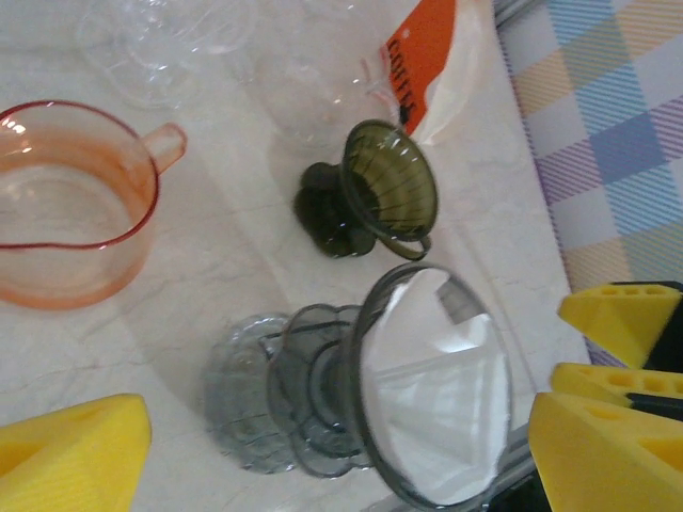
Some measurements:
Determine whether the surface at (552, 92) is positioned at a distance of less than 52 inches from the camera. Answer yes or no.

Yes.

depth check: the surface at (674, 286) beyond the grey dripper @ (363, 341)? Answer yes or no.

Yes.

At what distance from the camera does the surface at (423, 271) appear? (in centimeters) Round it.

About 19 centimeters from the camera.

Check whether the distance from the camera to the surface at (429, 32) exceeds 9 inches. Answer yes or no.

Yes.

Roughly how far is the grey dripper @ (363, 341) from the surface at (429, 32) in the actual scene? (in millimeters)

That's roughly 415 millimeters.

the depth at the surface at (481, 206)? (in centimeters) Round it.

I'd say 57 centimeters.

